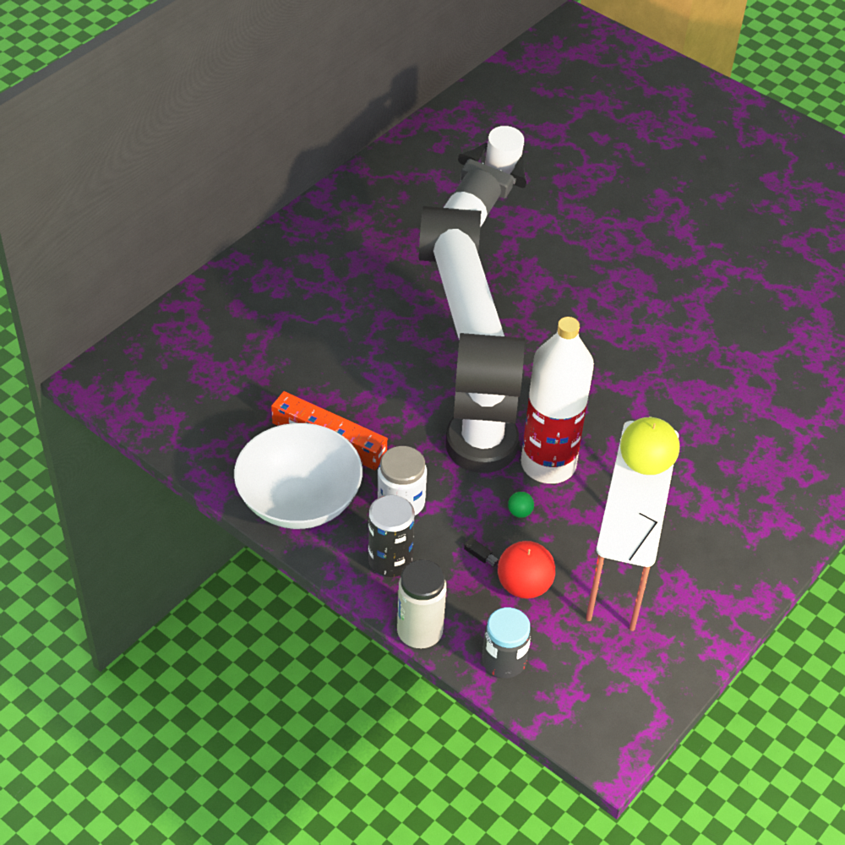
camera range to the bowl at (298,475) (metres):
2.47
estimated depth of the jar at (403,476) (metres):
2.36
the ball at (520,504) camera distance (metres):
2.41
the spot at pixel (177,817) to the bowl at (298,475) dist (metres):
0.92
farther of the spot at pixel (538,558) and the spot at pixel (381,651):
spot at pixel (381,651)
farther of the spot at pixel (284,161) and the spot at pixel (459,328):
spot at pixel (284,161)
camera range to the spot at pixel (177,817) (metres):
3.04
